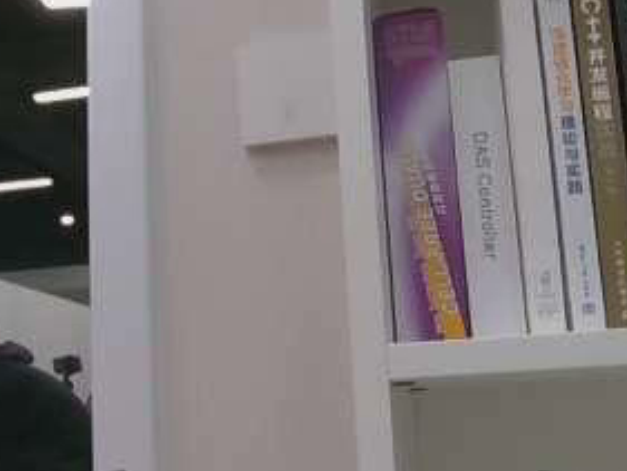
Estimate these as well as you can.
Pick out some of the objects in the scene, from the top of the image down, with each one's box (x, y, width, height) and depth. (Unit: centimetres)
1. purple book: [375, 9, 94, 333]; 51.2 cm
2. white book: [448, 56, 79, 281]; 50.5 cm

